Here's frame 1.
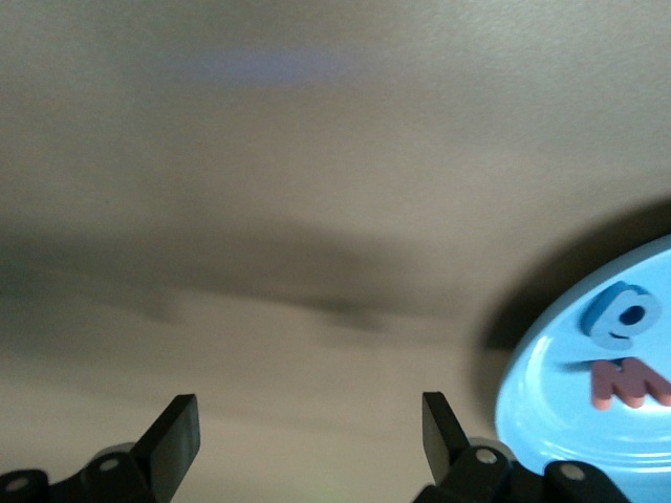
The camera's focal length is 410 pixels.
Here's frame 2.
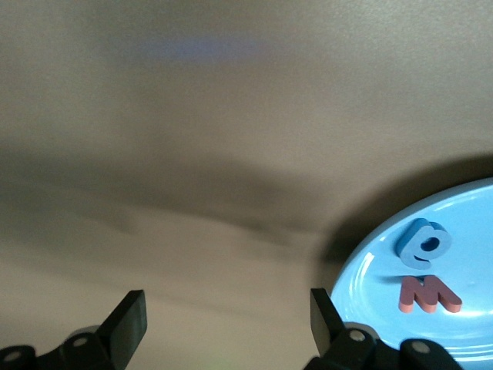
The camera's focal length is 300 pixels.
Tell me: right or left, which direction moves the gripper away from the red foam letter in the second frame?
Left.

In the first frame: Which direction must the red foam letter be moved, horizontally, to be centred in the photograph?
Left.

